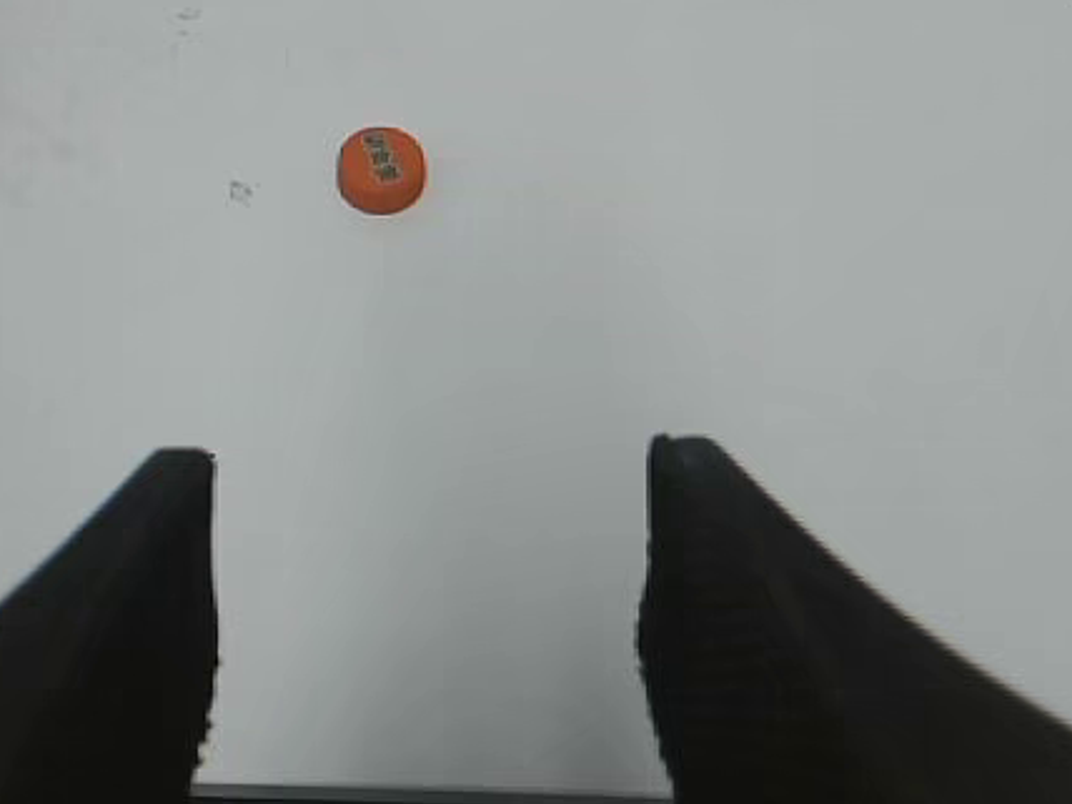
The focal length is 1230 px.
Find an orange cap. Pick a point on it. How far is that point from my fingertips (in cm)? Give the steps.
Where the fingertips would meet: at (437, 540), depth ≈ 12.1 cm
Orange cap: at (379, 159), depth ≈ 40.2 cm
Forward = object depth − fingertip depth = 40.2 − 12.1 = 28.1 cm
Right of the fingertips ≈ -2.2 cm
Down from the fingertips ≈ -6.6 cm
Total distance = √(forward² + right² + down²) = √(28.1² + (-2.2)² + (-6.6)²) = 28.9 cm
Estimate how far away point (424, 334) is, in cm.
37.9
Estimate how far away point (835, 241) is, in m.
0.409
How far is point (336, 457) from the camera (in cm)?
35.4
